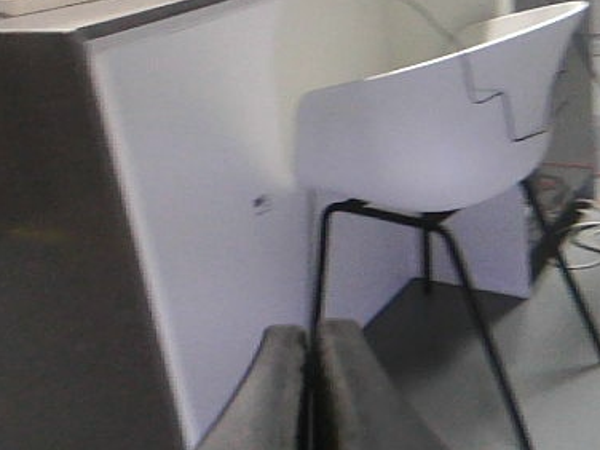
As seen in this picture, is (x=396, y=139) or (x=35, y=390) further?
(x=396, y=139)

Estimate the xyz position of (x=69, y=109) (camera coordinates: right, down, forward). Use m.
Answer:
(-0.244, -0.123, 0.834)

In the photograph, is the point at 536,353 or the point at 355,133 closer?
the point at 355,133

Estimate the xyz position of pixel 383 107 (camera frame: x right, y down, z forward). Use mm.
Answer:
(135, -189, 1257)

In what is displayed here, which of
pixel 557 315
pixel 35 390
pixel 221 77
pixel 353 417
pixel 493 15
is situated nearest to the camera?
pixel 353 417

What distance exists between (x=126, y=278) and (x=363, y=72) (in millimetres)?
856

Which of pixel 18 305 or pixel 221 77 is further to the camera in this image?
pixel 221 77

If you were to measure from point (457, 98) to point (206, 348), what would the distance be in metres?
0.628

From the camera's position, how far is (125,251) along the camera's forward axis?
88.3cm

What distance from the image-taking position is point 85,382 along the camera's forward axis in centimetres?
103.6

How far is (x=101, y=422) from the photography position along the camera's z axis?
1053 mm

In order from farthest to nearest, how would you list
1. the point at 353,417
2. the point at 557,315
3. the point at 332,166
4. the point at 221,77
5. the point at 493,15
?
1. the point at 557,315
2. the point at 493,15
3. the point at 332,166
4. the point at 221,77
5. the point at 353,417

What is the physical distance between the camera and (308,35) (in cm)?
143.6

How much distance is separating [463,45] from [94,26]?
1042 millimetres

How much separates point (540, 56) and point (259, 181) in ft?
1.795

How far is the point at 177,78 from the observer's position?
3.859 ft

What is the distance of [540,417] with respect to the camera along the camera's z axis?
156.7cm

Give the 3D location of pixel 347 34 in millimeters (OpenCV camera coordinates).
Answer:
(92, -374, 1526)

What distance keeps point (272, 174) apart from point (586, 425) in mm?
764

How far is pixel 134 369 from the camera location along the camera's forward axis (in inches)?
37.94

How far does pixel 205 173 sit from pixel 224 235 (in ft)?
0.441

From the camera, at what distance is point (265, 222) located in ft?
4.994

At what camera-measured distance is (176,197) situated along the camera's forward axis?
1.298m
